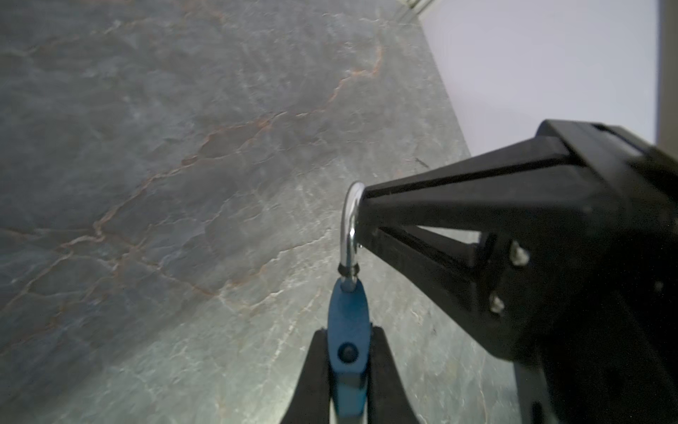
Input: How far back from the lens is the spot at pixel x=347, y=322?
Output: 7.8cm
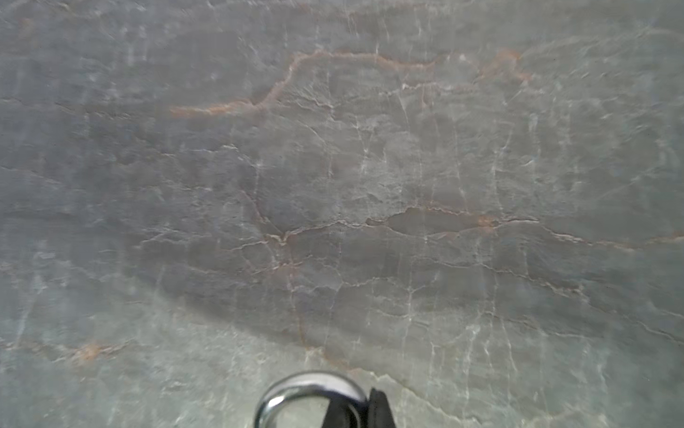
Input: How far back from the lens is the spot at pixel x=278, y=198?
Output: 21.3cm
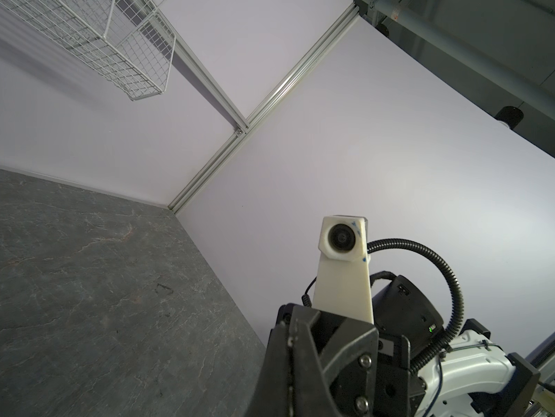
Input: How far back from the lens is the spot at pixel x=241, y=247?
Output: 80.4cm
